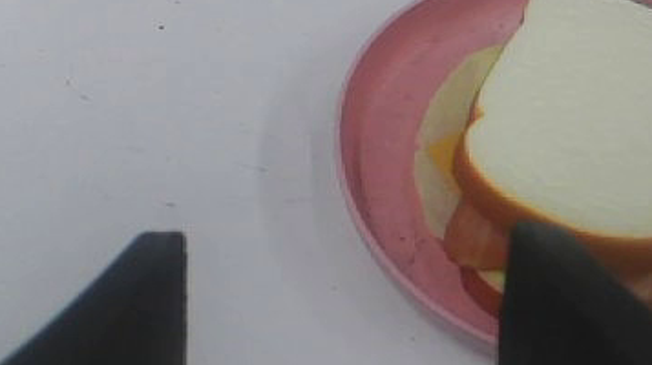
**Relative to the gripper, how far over to the left or right is the whole sandwich located at column 607, row 128, in centimetres?**
right by 11.3

**What is the remaining forward travel for the fingers to reach the whole sandwich located at column 607, row 128, in centimetres? Leave out the unit.**
23.4

